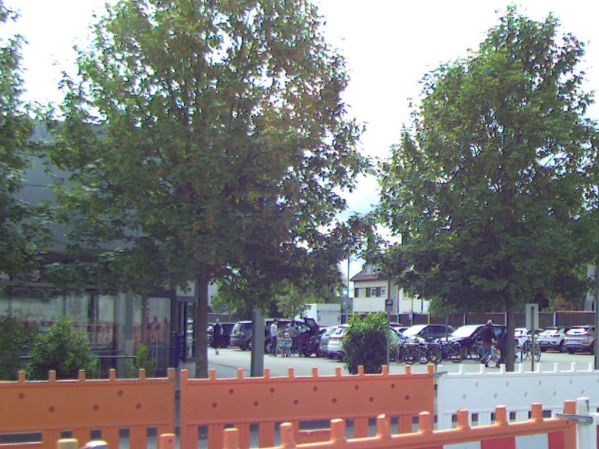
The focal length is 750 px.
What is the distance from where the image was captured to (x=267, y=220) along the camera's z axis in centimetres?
1344

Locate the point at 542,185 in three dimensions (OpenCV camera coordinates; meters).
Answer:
(5.74, -0.87, 17.51)

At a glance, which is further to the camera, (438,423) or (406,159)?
(406,159)

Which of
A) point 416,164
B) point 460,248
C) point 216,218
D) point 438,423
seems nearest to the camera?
point 438,423

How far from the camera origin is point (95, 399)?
5.53m

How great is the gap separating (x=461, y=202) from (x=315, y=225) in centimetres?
343

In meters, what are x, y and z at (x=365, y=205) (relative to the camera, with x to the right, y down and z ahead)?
(1.37, -0.38, 15.49)

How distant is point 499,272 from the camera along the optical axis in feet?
50.2

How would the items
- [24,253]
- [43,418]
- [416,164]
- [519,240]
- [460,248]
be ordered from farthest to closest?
[416,164] → [460,248] → [519,240] → [24,253] → [43,418]

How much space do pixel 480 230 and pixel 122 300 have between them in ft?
31.7

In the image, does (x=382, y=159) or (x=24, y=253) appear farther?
(x=382, y=159)

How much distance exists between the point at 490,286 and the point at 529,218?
2.01m

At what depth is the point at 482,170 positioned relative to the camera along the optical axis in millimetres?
15188

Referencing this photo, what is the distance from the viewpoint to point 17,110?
14160 mm

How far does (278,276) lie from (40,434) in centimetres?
783

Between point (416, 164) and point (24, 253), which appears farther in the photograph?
point (416, 164)

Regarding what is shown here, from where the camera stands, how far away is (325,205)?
13824 millimetres

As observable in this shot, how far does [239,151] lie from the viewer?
42.9 feet

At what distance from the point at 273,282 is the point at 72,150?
487 cm

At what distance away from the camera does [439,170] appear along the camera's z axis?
17954mm

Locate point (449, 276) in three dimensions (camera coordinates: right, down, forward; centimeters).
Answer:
(313, 103, 1541)

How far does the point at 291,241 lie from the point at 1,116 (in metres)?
5.12

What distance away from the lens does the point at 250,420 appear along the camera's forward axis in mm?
5828
